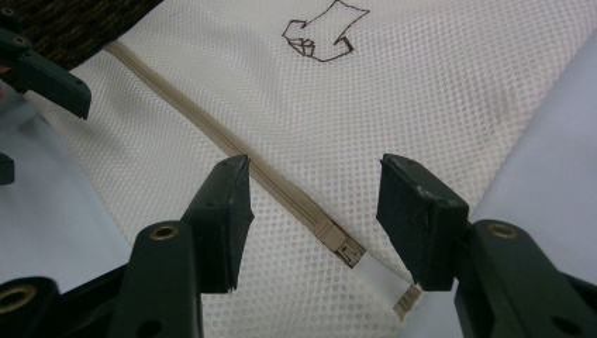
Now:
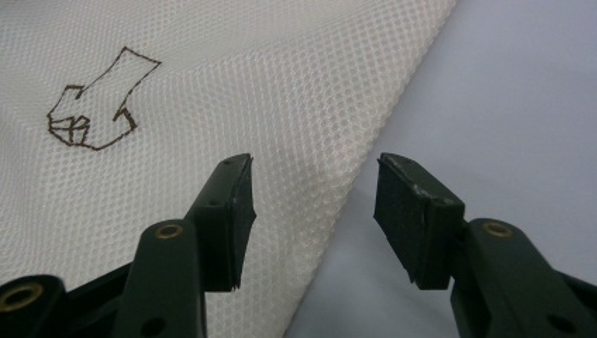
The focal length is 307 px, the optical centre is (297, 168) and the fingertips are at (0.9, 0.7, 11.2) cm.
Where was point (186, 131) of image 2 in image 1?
[391, 57]
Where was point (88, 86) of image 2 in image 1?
[310, 21]
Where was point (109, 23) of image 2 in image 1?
out of view
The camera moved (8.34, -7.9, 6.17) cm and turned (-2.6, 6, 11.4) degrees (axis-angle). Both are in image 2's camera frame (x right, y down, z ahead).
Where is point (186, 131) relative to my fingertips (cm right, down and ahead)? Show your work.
Match in image 1: (391, 57)
Lens distortion: small
With the camera's turn undone = (391, 57) rotated by (2.6, -6, -11.4) degrees = (334, 30)
Disparity in x = 334 − 186 = 148 px
Pixels from centre = 334 − 297 = 37 px
Depth = (focal length × move right − pixels from centre × move ahead) ÷ disparity = (307 × 8.34 − 37 × 6.17) ÷ 148 = (2560.38 − 228.29) ÷ 148 = 2332.09 ÷ 148 = 15.8 cm
Right of the camera = (x − centre x) × depth ÷ focal length = (186 − 297) × 15.8 ÷ 307 = -5.7 cm
Down from the camera = (y − centre y) × depth ÷ focal length = (131 − 168) × 15.8 ÷ 307 = -1.9 cm
Offset = (right, down, depth) − fingertips = (-5.7, -1.9, 15.8) − (0.9, 0.7, 11.2) = (-6.6, -2.6, 4.6) cm
Between the fingers? no
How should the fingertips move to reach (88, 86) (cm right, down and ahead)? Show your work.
Match in image 1: (310, 21)
Lens distortion: small
With the camera's turn undone = (310, 21) rotated by (2.6, -6, -11.4) degrees = (246, 6)
Disparity in x = 246 − 88 = 158 px
Pixels from centre = 246 − 297 = -51 px
Depth = (focal length × move right − pixels from centre × move ahead) ÷ disparity = (307 × 8.34 − (-51) × 6.17) ÷ 158 = (2560.38 − (-314.67)) ÷ 158 = 2875.05 ÷ 158 = 18.2 cm
Right of the camera ≈ -12.6 cm
Down from the camera ≈ -4.9 cm
Offset = (right, down, depth) − fingertips = (-12.6, -4.9, 18.2) − (0.9, 0.7, 11.2) = (-13.5, -5.6, 7.0) cm
Between the fingers? no
